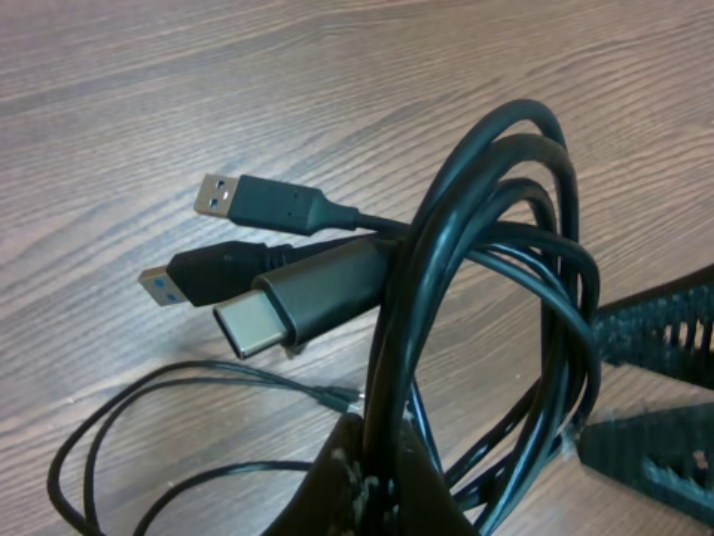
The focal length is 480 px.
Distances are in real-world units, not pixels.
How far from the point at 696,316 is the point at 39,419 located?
378 millimetres

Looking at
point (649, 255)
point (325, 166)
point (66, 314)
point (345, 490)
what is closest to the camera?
point (345, 490)

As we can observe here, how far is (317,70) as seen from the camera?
42.1 cm

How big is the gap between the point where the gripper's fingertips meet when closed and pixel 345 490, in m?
0.03

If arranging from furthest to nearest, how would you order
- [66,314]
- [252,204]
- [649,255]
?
1. [649,255]
2. [66,314]
3. [252,204]

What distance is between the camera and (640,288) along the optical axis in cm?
46.7

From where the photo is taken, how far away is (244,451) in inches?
14.03

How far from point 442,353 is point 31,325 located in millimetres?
303

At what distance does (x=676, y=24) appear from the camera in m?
0.54

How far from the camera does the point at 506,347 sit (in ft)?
1.38

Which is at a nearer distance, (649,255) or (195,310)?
(195,310)

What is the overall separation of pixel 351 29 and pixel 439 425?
13.98 inches

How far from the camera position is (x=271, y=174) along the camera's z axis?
0.40 metres

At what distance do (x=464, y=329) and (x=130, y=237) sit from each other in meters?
0.28

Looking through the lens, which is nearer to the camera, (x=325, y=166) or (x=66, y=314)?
(x=66, y=314)

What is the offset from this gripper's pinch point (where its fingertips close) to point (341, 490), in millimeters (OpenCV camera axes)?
(-6, -4, -31)

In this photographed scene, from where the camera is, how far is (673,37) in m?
0.54

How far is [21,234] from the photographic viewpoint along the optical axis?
1.136 feet

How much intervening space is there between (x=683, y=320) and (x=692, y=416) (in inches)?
2.10

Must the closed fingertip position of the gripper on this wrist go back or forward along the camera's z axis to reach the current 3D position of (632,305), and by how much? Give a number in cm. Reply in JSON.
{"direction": "forward", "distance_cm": 5.8}

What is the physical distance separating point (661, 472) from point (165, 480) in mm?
323

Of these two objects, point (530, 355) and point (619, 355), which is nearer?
point (619, 355)

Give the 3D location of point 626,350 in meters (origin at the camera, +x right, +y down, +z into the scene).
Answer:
(0.092, 0.028, 0.159)

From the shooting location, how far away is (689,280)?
147 mm

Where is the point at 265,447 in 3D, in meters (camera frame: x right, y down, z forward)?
(-0.067, 0.133, 0.360)

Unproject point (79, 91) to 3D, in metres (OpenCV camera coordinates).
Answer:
(-0.208, -0.132, 0.372)

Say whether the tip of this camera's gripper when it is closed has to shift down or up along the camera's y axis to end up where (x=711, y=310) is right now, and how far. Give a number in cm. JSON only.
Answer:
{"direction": "up", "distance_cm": 2.1}
